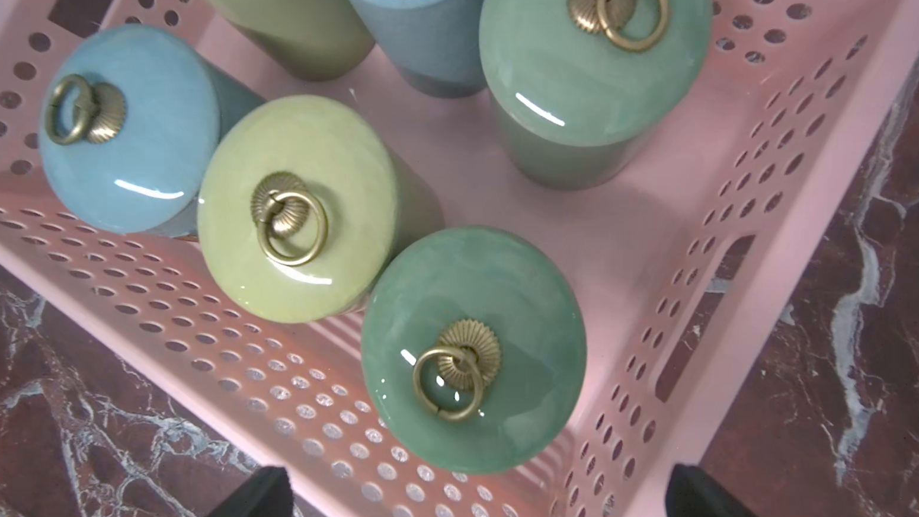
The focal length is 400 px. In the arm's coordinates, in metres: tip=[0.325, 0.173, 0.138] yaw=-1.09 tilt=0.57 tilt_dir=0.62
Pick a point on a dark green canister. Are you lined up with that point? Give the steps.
Dark green canister: pixel (476, 348)
Going straight down, the gripper lands at: (488, 437)
Gap right in the image ≈ -0.004 m
Gap up in the image ≈ 0.028 m
Image right, in the arm's axes = (cos(yaw), sin(yaw)) = (cos(-1.09), sin(-1.09)) = (0.462, -0.887)
Image up, in the arm's axes = (-sin(yaw), cos(yaw)) = (0.887, 0.462)
Move = gap right * image right + gap up * image up = -0.004 * (0.462, -0.887) + 0.028 * (0.887, 0.462) = (0.023, 0.016) m
New position = tip + move = (0.325, 0.173) + (0.023, 0.016) = (0.348, 0.189) m
Distance to move = sqrt(0.023^2 + 0.016^2) = 0.028 m
Lined up (within 0.02 m)? 0.028 >= 0.02, so no
